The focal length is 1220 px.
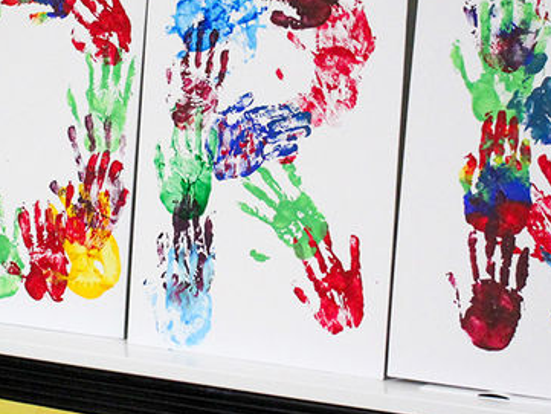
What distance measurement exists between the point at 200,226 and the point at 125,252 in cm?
25

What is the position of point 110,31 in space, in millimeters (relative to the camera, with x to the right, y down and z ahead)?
(-408, -434, 3006)

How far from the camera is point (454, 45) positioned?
8.41ft

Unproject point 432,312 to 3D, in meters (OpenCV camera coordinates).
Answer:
(0.33, 0.22, 2.56)

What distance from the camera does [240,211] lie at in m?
2.78

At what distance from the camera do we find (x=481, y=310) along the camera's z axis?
2500 millimetres

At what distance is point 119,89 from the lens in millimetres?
2987

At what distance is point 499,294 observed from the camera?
2487 mm

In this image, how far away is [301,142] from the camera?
2.72 metres

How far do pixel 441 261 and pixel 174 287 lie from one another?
66 cm

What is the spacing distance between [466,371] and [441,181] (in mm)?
398

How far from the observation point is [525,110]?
2493 mm

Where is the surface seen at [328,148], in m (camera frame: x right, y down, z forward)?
(0.12, -0.13, 2.68)

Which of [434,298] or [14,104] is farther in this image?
[14,104]

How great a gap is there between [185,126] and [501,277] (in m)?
0.84

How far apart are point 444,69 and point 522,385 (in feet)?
2.20

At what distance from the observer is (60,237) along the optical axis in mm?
3056

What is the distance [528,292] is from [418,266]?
0.24 metres

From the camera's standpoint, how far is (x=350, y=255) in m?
2.66

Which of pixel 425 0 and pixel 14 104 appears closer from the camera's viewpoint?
pixel 425 0
